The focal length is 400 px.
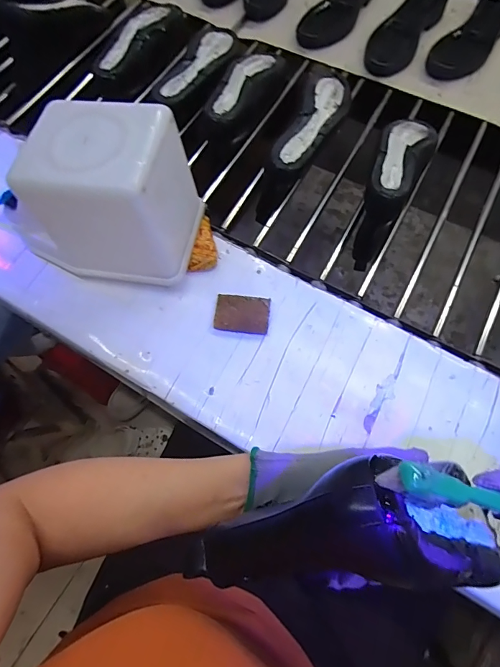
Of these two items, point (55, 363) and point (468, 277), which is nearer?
point (468, 277)

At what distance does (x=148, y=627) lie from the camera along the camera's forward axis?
22.5cm

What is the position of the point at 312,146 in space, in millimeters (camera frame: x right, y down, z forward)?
(95, -284, 613)

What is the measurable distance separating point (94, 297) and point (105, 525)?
32.4 centimetres

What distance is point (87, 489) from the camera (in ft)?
1.01

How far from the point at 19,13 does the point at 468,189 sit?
864 mm

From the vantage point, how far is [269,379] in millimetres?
495

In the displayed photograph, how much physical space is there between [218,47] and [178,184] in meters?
0.41

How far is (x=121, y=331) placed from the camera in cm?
51.9

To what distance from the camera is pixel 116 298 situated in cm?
53.9

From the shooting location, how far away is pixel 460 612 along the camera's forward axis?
2.799 feet

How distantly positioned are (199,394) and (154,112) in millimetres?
320

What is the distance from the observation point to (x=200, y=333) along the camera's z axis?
521mm

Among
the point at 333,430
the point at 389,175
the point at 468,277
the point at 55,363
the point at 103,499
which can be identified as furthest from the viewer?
the point at 55,363

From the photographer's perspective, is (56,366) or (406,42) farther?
(56,366)

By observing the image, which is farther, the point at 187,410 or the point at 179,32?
the point at 179,32

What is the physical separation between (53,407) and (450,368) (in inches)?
47.86

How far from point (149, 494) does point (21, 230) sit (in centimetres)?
40.5

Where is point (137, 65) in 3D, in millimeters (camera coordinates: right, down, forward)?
(-201, -479, 720)

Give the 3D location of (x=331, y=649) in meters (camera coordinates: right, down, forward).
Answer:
(0.090, 0.348, 0.444)

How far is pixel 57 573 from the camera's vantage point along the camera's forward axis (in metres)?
0.55

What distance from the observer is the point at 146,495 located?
30.3 cm

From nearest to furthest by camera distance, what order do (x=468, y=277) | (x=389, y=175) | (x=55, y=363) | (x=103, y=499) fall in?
(x=103, y=499) → (x=389, y=175) → (x=468, y=277) → (x=55, y=363)
